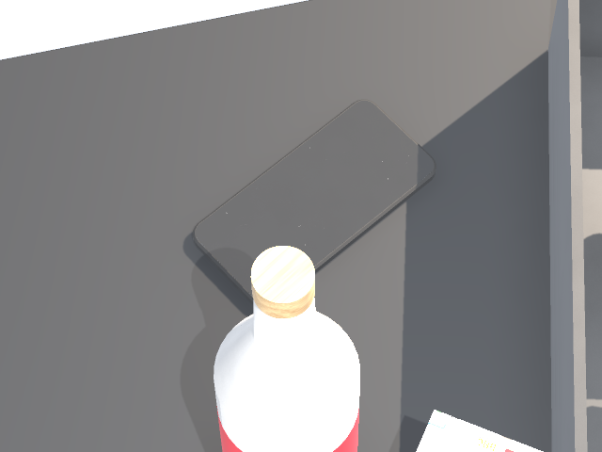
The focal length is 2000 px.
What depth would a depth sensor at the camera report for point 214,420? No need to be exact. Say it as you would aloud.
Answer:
One hundred twenty-two centimetres.
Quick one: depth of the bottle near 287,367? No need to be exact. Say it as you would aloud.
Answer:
Ninety-nine centimetres.
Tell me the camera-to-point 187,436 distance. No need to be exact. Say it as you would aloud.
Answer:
One hundred twenty-two centimetres.
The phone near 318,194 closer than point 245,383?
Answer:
No.
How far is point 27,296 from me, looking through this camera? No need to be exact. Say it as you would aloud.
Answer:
One hundred twenty-six centimetres.
